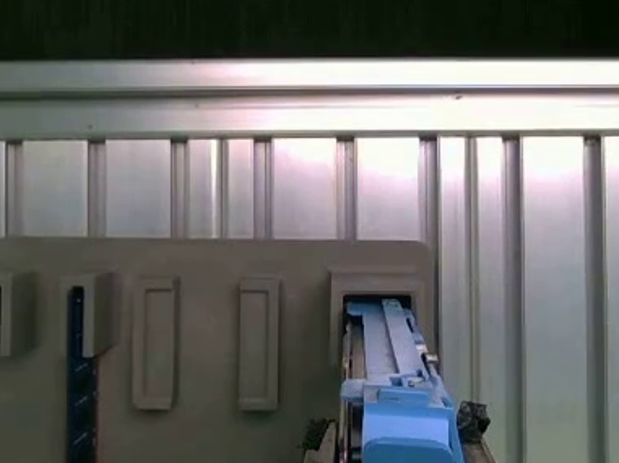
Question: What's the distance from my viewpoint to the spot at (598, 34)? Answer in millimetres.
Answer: About 1070 millimetres.

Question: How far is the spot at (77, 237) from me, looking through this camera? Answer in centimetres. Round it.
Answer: The spot at (77, 237) sits about 31 centimetres away.

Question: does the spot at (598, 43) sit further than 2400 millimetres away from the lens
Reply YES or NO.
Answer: NO.

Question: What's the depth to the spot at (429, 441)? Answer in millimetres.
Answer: 122 millimetres.

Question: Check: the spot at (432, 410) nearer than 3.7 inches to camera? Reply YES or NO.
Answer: NO.

